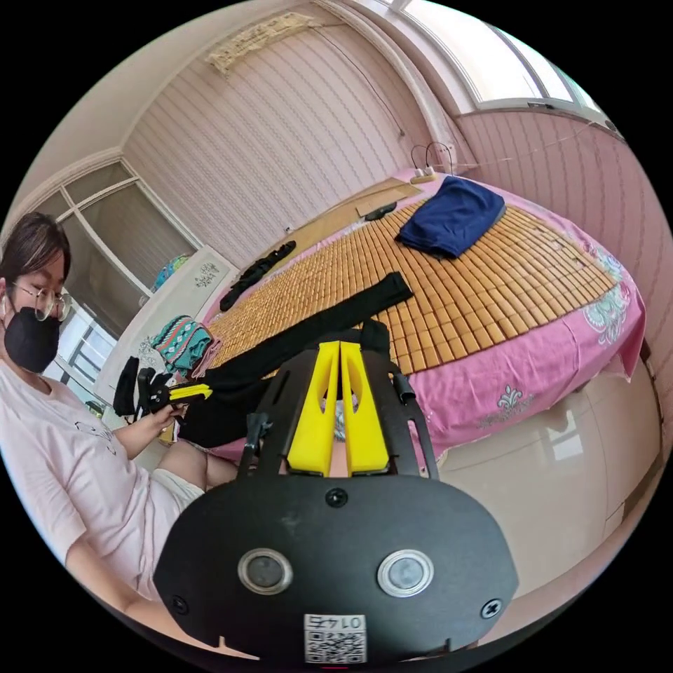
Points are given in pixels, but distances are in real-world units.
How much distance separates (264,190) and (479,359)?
2.394 metres

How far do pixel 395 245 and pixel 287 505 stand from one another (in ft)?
2.547

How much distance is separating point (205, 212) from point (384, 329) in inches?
103.24

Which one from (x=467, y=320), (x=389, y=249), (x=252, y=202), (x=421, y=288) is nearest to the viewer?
(x=467, y=320)

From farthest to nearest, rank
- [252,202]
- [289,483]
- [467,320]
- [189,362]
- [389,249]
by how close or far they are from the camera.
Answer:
[252,202] → [189,362] → [389,249] → [467,320] → [289,483]

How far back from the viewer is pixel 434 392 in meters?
0.311

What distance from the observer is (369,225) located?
91.3 centimetres

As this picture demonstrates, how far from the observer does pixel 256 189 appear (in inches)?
65.20

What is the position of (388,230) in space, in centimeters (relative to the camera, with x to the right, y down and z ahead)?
(23.8, -49.3, 76.9)

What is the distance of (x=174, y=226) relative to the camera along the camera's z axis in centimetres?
173.3

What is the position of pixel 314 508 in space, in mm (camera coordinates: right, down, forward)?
(-5, 44, 41)

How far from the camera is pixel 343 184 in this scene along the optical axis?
1651 millimetres

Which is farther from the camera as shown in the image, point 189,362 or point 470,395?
point 189,362

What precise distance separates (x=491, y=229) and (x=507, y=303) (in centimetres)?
34.3

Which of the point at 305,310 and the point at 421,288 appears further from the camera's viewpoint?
the point at 305,310

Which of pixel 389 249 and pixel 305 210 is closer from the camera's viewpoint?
pixel 389 249

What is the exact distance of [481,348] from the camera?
0.295m

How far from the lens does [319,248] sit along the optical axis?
1097mm

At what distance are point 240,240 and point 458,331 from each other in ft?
8.433

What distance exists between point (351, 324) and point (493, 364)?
0.344 metres

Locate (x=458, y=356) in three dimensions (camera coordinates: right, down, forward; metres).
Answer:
(0.227, 0.025, 0.316)

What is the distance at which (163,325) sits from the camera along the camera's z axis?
4.430 feet

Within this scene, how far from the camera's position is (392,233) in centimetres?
72.8
